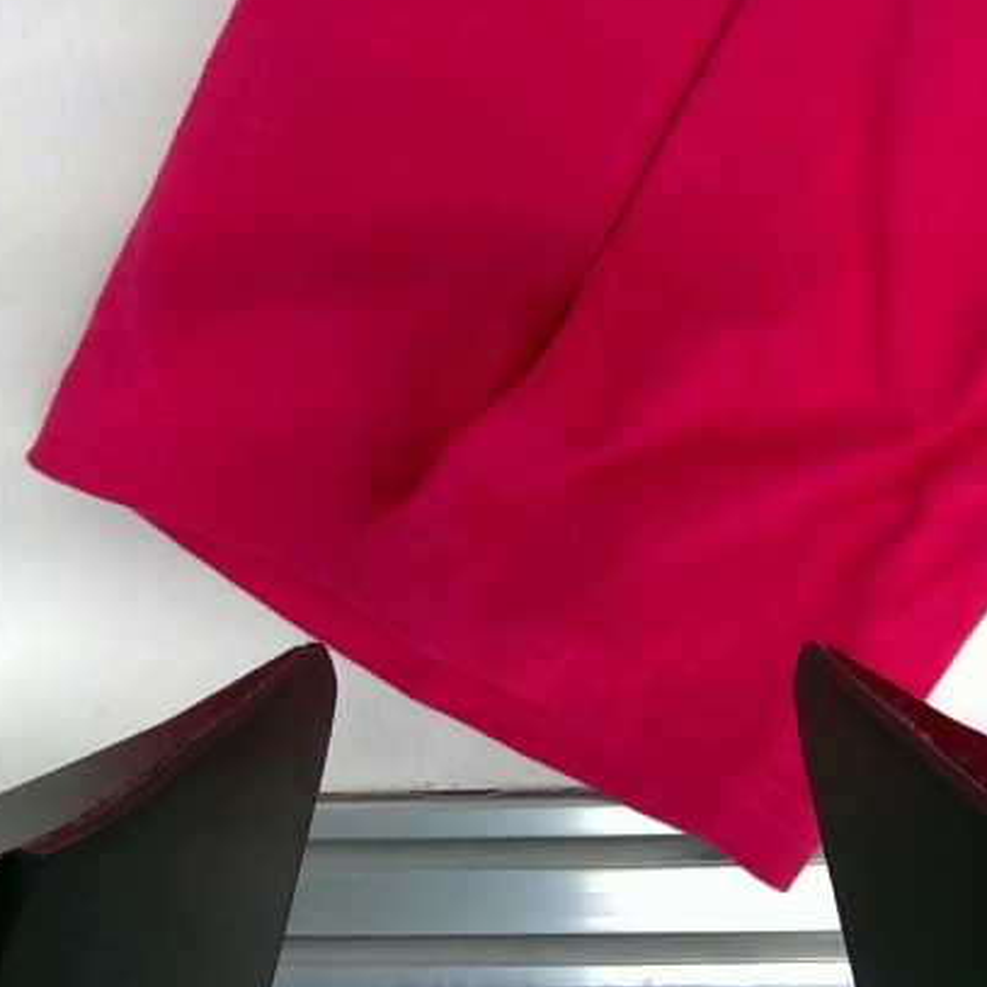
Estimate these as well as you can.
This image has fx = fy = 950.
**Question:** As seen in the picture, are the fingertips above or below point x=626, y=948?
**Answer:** above

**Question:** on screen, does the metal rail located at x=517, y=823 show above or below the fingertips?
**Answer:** below

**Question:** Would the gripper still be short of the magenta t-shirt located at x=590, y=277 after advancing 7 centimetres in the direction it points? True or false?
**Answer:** true

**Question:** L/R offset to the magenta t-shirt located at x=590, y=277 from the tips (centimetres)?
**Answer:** right: 1.0 centimetres

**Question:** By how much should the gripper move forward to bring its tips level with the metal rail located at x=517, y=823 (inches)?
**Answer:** 1.0 inches

